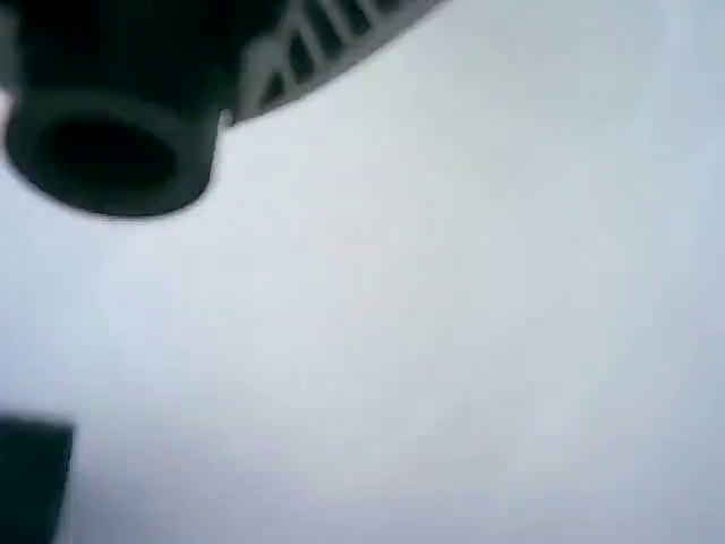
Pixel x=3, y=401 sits 0.222 metres from the camera.
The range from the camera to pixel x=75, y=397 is 0.222 metres.
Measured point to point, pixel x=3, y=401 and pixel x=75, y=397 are 0.032 metres apart.
